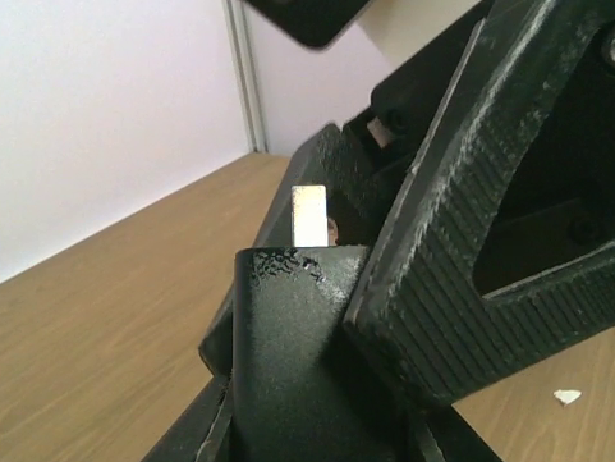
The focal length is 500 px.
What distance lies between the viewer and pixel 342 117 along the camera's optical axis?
809mm

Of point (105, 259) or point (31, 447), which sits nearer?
point (31, 447)

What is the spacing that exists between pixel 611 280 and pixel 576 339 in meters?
0.011

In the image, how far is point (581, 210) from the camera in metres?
0.101

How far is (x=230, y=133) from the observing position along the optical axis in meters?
0.889

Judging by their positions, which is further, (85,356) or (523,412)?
(85,356)

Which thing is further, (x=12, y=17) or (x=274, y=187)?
(x=274, y=187)

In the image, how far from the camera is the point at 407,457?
0.244 feet

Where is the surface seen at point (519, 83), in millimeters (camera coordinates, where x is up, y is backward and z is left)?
(21, -70, -30)

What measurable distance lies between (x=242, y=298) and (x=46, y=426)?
380 mm

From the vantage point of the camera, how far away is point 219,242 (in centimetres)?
60.7

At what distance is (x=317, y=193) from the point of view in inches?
3.50

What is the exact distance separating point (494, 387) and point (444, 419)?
0.320 metres

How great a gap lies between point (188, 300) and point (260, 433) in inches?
17.69

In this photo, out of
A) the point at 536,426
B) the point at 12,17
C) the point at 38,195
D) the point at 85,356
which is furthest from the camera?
the point at 38,195

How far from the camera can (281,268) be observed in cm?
7.8

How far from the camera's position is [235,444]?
2.98 inches

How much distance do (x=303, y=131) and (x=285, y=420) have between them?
0.823m

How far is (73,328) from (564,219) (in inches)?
19.09

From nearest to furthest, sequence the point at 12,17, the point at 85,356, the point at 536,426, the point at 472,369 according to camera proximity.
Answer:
1. the point at 472,369
2. the point at 536,426
3. the point at 85,356
4. the point at 12,17

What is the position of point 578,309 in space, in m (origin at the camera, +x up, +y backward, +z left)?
(-0.011, -0.072, -0.039)

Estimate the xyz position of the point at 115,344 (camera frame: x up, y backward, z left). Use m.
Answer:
(-0.103, -0.458, 0.174)

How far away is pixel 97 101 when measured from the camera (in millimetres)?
671
